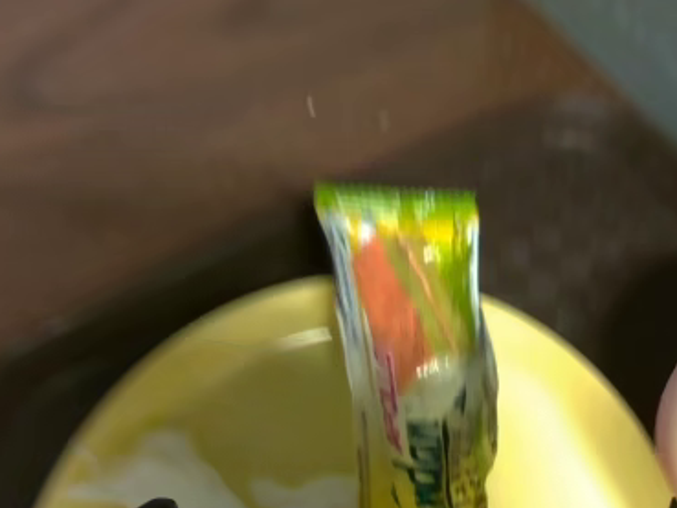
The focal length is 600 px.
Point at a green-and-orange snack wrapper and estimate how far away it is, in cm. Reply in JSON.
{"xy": [402, 231], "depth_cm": 18.8}
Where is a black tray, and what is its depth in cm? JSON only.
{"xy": [617, 233], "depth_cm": 24.8}
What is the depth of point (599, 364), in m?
0.22
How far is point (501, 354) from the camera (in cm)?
20.0
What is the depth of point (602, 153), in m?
0.27
